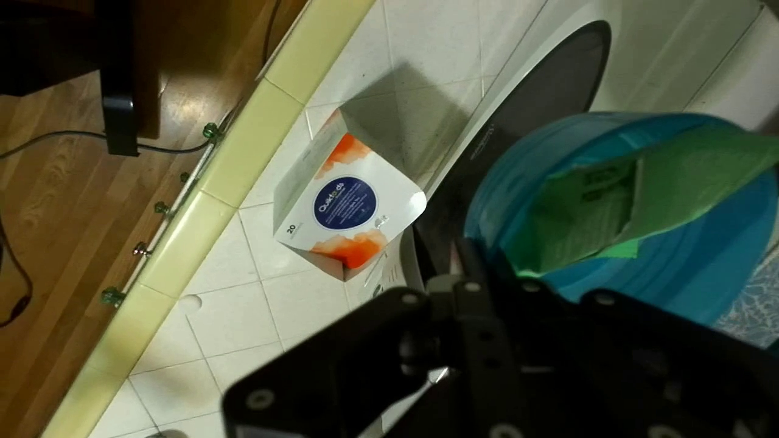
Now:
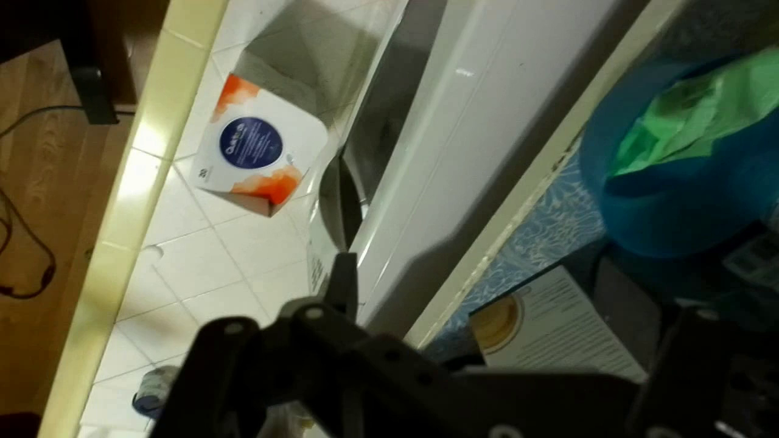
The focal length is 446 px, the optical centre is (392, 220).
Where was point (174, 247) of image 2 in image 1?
[215, 299]
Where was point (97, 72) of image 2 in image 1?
[130, 103]
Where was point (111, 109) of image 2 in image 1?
[134, 141]
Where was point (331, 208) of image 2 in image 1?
[415, 280]
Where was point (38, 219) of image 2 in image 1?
[25, 244]
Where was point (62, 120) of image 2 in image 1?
[77, 146]
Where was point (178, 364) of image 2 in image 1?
[184, 428]
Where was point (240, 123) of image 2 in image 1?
[340, 182]
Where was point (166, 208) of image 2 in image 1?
[218, 257]
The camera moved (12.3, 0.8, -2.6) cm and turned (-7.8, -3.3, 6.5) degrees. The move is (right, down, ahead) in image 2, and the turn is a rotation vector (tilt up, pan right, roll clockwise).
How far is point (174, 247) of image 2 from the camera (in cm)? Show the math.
Same point in image 1: (215, 299)
Lens distortion: small
With the camera's turn undone = (215, 299) rotated by (7.8, 3.3, -6.5) degrees = (253, 254)
Shift in x = 253 − 174 = 79 px
Pixels from centre = 253 − 392 = -139 px
Depth = (focal length × move right − pixels from centre × move ahead) / shift = (446 × 12.3 − (-139) × (-2.6)) / 79 = (5485.8 − 361.4) / 79 = 5124.4 / 79 = 64.9 cm
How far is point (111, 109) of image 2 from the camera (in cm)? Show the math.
Same point in image 1: (134, 141)
Lens distortion: small
With the camera's turn undone = (134, 141) rotated by (7.8, 3.3, -6.5) degrees = (150, 109)
Shift in x = 150 − 111 = 39 px
Pixels from centre = 150 − 392 = -242 px
Depth = (focal length × move right − pixels from centre × move ahead) / shift = (446 × 12.3 − (-242) × (-2.6)) / 39 = (5485.8 − 629.2) / 39 = 4856.6 / 39 = 124.5 cm
